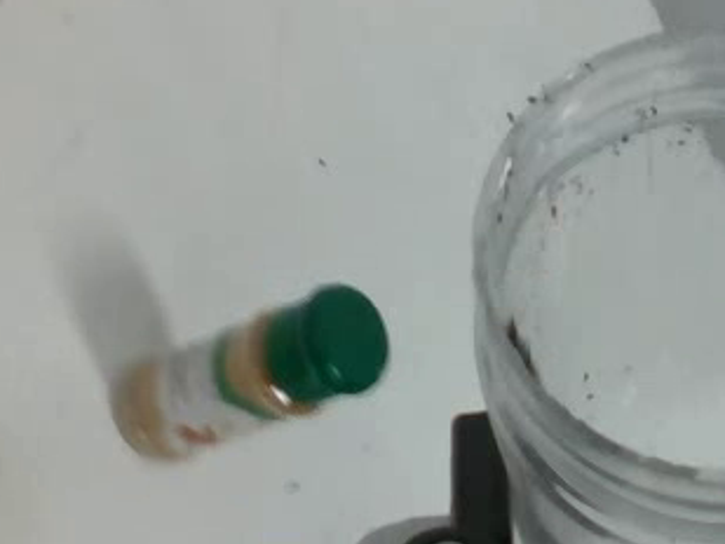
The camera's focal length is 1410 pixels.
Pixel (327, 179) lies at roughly 610 millimetres from the camera.
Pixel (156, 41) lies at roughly 560 millimetres from the camera.
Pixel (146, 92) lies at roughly 550 millimetres from the camera.
